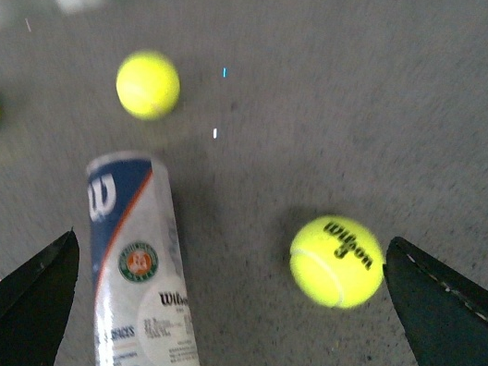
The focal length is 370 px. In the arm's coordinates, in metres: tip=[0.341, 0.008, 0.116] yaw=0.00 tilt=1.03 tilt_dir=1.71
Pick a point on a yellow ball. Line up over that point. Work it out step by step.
Yellow ball: pixel (336, 257)
Where the gripper would land: (262, 323)
Gap right in the image ≈ 0.059 m
Gap up in the image ≈ 0.039 m
Image right, in the arm's axes = (cos(yaw), sin(yaw)) = (cos(0.00), sin(0.00)) = (1.000, 0.000)
Image up, in the arm's axes = (-sin(yaw), cos(yaw)) = (0.000, 1.000)
Move = gap right * image right + gap up * image up = 0.059 * (1.000, 0.000) + 0.039 * (0.000, 1.000) = (0.059, 0.039) m
New position = tip + move = (0.341, 0.008) + (0.059, 0.039) = (0.400, 0.047) m
Distance to move = sqrt(0.059^2 + 0.039^2) = 0.071 m
Lined up before moving (within 0.02 m)? 0.071 >= 0.02, so no
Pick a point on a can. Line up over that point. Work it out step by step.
Can: pixel (143, 331)
Where the gripper would land: (262, 323)
Gap right in the image ≈ -0.079 m
Gap up in the image ≈ -0.010 m
Image right, in the arm's axes = (cos(yaw), sin(yaw)) = (cos(0.00), sin(0.00)) = (1.000, 0.000)
Image up, in the arm's axes = (-sin(yaw), cos(yaw)) = (0.000, 1.000)
Move = gap right * image right + gap up * image up = -0.079 * (1.000, 0.000) + (-0.010) * (0.000, 1.000) = (-0.079, -0.010) m
New position = tip + move = (0.341, 0.008) + (-0.079, -0.010) = (0.262, -0.002) m
Distance to move = sqrt((-0.079)^2 + (-0.010)^2) = 0.080 m
Lined up before moving (within 0.02 m)? 0.080 >= 0.02, so no
